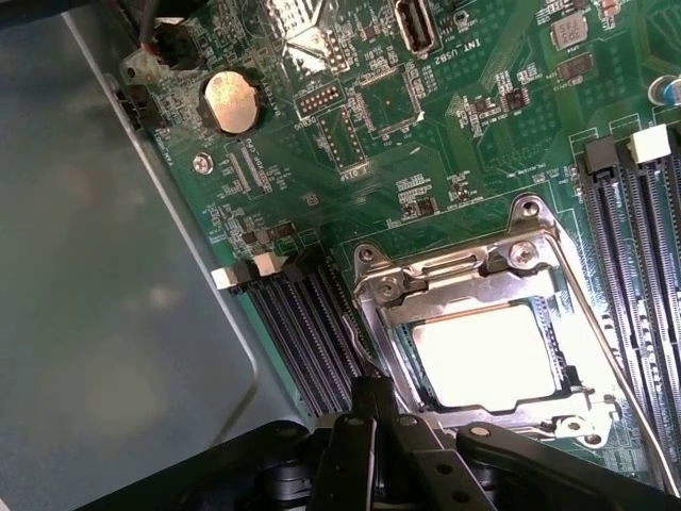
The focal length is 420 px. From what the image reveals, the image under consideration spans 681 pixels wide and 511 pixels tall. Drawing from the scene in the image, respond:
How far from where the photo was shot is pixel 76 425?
11.3 centimetres

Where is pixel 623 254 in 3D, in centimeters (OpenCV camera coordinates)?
(8.5, -0.2, 12.5)

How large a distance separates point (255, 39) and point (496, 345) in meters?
0.13

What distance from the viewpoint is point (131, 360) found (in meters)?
0.13

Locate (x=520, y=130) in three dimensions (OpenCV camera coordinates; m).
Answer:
(0.053, -0.038, 0.122)

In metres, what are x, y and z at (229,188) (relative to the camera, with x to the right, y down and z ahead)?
(-0.042, -0.027, 0.160)

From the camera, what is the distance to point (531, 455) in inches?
3.50

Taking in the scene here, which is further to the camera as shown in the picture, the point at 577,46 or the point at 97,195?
the point at 97,195

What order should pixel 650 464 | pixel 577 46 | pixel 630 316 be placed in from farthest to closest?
pixel 650 464
pixel 630 316
pixel 577 46

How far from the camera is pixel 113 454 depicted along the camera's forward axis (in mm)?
120

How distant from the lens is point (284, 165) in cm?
15.0

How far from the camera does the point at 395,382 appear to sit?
17.0cm

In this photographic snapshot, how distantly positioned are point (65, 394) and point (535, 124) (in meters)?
0.15

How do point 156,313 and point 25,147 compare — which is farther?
point 156,313

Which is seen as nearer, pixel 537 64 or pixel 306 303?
pixel 537 64

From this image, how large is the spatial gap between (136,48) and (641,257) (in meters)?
0.19

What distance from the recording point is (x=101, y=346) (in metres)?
0.12

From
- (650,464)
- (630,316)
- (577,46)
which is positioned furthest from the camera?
(650,464)

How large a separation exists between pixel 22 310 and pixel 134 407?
43 millimetres

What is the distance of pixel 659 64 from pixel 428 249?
0.263 ft

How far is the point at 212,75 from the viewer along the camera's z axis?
0.471 feet

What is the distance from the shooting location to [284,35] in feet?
0.43

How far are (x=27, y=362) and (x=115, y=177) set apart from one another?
0.07 metres
